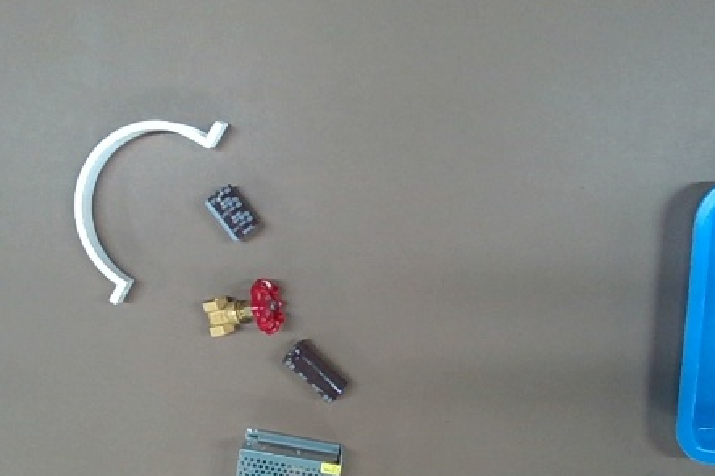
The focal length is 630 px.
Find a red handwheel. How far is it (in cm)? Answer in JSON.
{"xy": [263, 297], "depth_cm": 56.6}
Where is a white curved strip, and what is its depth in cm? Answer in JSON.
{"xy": [102, 152], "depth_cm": 57.4}
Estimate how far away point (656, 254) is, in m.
0.580
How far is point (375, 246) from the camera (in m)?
0.595
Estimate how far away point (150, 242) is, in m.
0.607
